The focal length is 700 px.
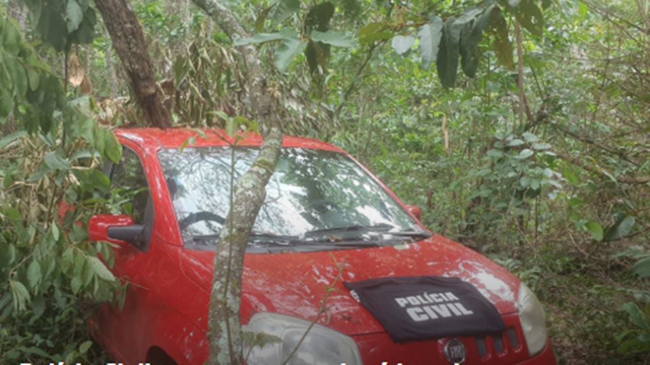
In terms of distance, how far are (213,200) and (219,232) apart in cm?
25

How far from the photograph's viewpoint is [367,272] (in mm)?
3359

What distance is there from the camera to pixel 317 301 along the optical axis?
2.99m

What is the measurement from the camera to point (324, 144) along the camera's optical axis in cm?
473

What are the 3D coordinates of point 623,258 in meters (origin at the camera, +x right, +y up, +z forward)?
(2.29, -0.58, 5.35)

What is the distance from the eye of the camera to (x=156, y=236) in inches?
139

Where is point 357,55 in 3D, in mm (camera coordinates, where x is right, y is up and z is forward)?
(330, 1274, 6980)

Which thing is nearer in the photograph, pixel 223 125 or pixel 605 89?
pixel 605 89

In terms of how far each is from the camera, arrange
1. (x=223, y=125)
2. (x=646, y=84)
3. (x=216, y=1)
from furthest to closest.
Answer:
(x=223, y=125) > (x=646, y=84) > (x=216, y=1)

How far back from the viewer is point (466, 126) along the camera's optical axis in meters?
7.36

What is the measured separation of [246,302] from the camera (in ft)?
9.57

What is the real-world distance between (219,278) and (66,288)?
2.25m

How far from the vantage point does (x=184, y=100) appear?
21.4 ft

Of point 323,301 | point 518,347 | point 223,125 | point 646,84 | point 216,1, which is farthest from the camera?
point 223,125

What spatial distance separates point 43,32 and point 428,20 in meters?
1.87

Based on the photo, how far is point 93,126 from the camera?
10.5ft

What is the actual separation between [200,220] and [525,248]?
125 inches

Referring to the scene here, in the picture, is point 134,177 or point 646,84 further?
point 646,84

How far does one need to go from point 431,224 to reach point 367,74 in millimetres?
1670

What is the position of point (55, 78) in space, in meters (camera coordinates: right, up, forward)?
(-1.15, 0.44, 2.97)

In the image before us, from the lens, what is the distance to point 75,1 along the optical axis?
10.4 feet

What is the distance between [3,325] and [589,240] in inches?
174

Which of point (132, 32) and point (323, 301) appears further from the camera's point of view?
point (132, 32)
